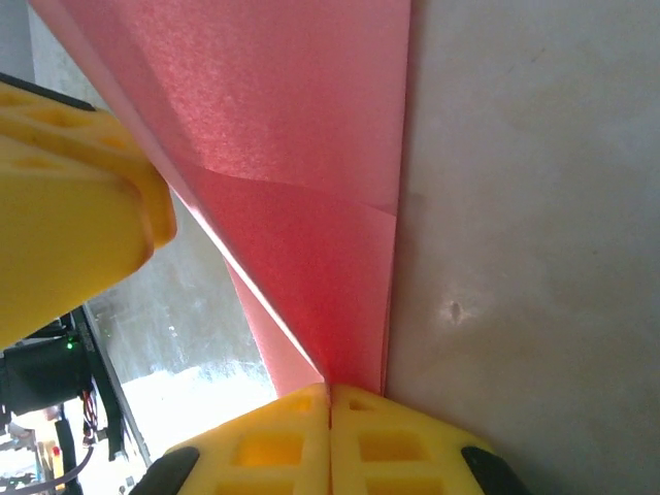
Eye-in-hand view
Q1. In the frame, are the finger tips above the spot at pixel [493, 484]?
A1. Yes.

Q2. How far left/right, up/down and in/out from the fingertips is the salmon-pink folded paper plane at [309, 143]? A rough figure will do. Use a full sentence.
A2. In gripper coordinates, the offset from the fingertips to the salmon-pink folded paper plane at [309, 143] is 0.00 m left, 0.06 m up and 0.01 m forward.

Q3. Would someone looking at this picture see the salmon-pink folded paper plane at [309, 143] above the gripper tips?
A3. Yes.

